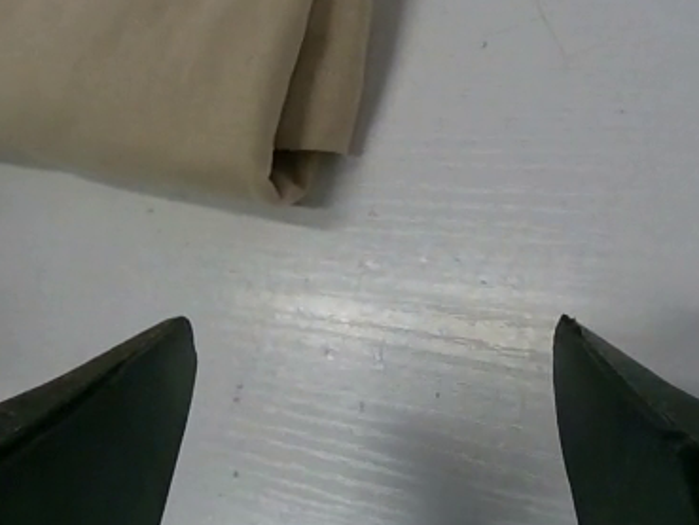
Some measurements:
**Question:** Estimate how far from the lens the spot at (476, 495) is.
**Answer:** About 17.5 cm

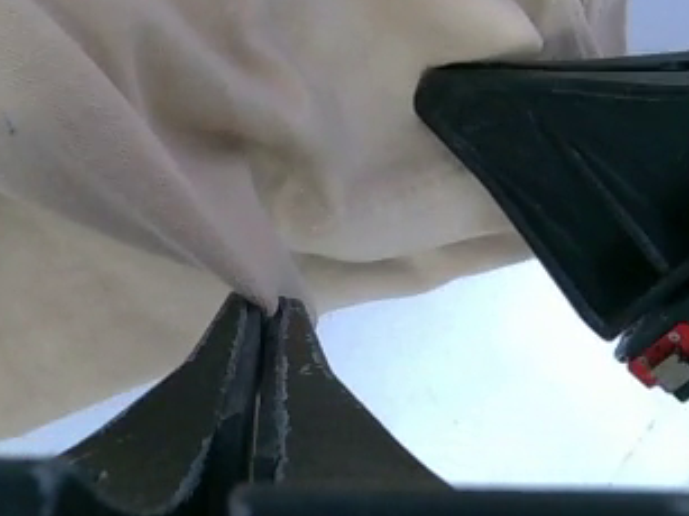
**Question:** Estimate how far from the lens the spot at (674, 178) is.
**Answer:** About 20.2 cm

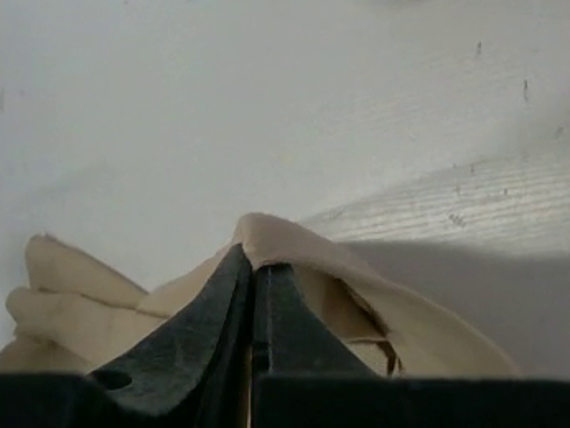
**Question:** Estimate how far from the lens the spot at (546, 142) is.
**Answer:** About 33.4 cm

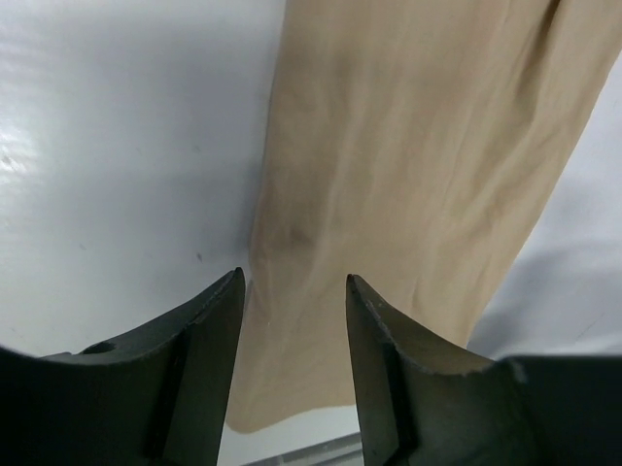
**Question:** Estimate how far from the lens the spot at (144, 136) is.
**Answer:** About 14.6 cm

